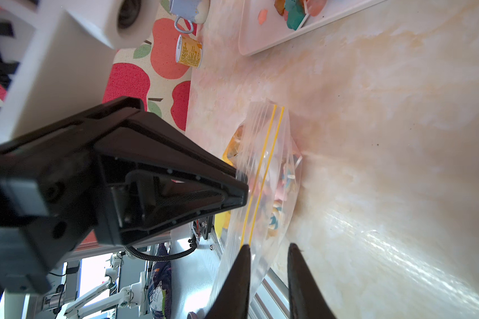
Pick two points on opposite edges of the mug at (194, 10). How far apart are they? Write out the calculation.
Actual size ~ 10.2 cm
Endpoints: (170, 10), (208, 10)
Apparent size = 208 - 170 = 38 px
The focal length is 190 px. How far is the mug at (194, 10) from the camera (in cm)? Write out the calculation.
Distance = focal length * actual size / apparent size = 190 * 10.2 / 38 = 51.0 cm
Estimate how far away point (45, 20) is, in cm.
7.2
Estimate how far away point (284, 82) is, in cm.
24.8
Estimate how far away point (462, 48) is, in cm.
11.5
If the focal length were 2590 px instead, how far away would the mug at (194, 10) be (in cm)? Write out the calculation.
Distance = focal length * actual size / apparent size = 2590 * 10.2 / 38 = 695.2 cm
